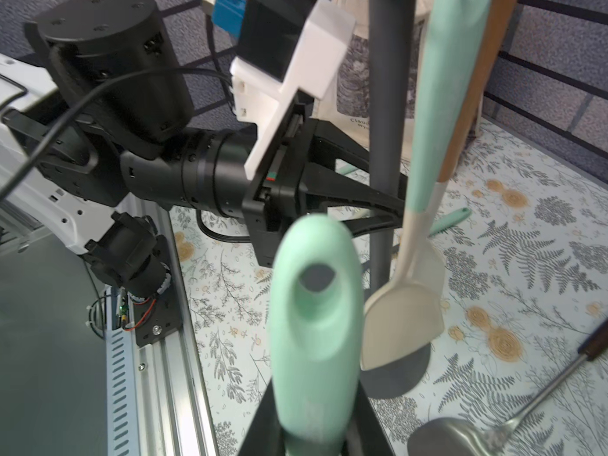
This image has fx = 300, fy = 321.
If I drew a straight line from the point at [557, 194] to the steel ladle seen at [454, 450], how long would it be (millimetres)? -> About 435 millimetres apart.
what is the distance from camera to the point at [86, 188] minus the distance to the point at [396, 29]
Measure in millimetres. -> Roughly 127 millimetres.
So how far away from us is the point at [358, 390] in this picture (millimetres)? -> Depth: 83 millimetres.
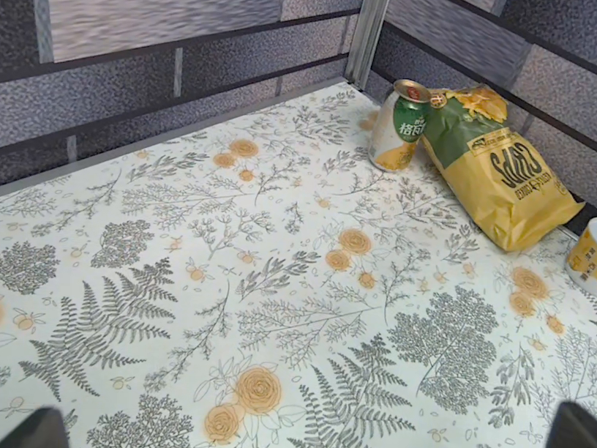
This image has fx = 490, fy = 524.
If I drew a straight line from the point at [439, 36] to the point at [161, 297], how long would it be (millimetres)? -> About 619 millimetres apart.
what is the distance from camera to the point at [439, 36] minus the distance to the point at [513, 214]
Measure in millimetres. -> Roughly 168 millimetres.
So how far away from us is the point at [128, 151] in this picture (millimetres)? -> Depth: 651 millimetres.
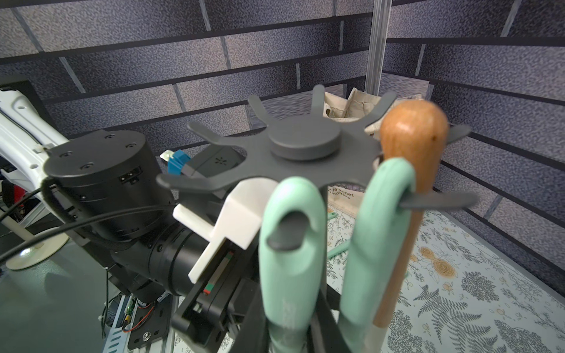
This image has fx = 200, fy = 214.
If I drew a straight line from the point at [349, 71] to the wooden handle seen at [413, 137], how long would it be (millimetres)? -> About 727 millimetres apart.
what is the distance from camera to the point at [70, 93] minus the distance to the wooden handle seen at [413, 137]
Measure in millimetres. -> Roughly 406 millimetres.
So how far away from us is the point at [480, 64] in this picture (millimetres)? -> Depth: 429 millimetres.
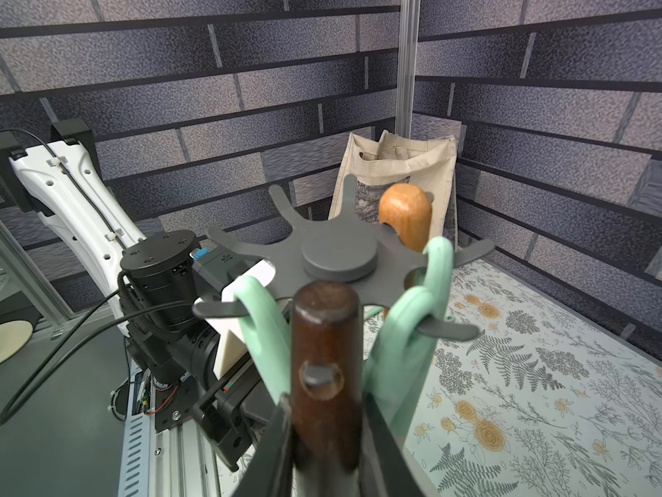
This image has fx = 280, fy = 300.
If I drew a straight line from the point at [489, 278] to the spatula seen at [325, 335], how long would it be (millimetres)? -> About 716 millimetres apart.
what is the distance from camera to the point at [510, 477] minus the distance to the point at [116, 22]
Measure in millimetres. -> Roughly -116 millimetres.
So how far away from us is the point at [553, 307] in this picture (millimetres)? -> Depth: 592 millimetres.
